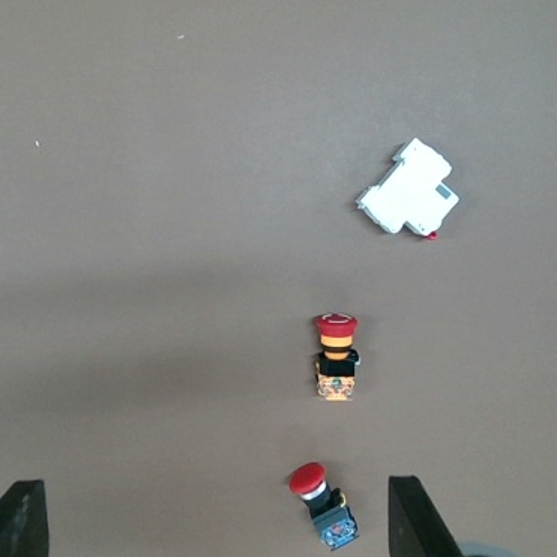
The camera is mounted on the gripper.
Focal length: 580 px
How far must the arm move sideways so the gripper is aligned with the red-topped button located at <307, 478>?
6.4 centimeters to the right
The red-topped button located at <307, 478>: still ahead of the fingertips after they advance 80 centimeters in the direction they face?
no
